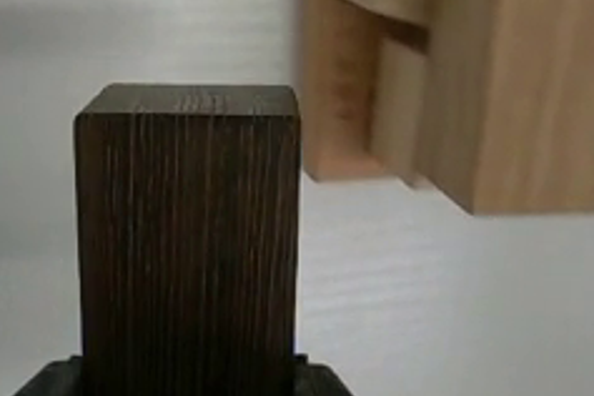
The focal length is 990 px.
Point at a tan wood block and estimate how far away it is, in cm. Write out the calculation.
Position in the image: (337, 36)
Edge pixels: (296, 23), (379, 21)
Span in pixels = √((379 − 296)² + (23 − 21)²) = 83 px
Actual span ≈ 2.0 cm
Distance from the camera = focal length × actual span / span in pixels = 990 × 2.0 / 83 = 23.9 cm
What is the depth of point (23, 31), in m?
0.233
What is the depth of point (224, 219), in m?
0.133
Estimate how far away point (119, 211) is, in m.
0.133
